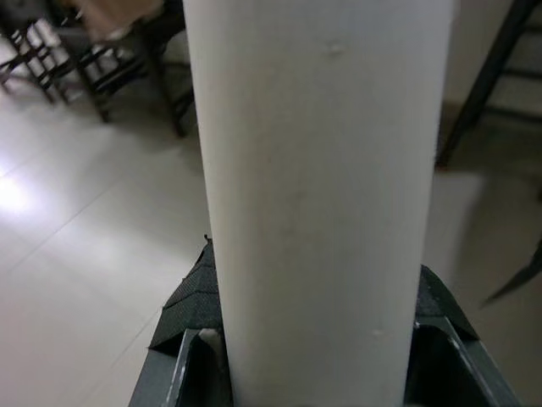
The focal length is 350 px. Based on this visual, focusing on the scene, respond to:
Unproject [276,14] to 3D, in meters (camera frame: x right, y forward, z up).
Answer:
(0.000, 0.046, 0.025)

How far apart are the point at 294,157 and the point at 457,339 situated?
0.04 meters

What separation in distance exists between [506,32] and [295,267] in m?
1.12

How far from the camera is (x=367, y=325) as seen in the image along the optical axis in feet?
0.18

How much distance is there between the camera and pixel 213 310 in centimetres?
6.3

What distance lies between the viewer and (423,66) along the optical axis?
0.05m

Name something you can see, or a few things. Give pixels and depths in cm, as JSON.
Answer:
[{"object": "white tube", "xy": [318, 196], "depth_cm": 5.3}]

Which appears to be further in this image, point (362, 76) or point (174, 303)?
point (174, 303)

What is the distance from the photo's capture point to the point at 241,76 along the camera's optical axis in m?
0.05

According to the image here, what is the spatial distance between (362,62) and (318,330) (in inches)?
1.59

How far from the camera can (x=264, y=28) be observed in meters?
0.05

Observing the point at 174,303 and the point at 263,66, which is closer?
the point at 263,66

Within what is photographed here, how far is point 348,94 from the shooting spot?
0.160 feet

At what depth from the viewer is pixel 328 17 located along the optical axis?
4.5 cm

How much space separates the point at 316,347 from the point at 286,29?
0.05 m

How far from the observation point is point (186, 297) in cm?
6.9

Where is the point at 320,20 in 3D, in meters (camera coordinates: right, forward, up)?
(0.006, 0.045, 0.024)
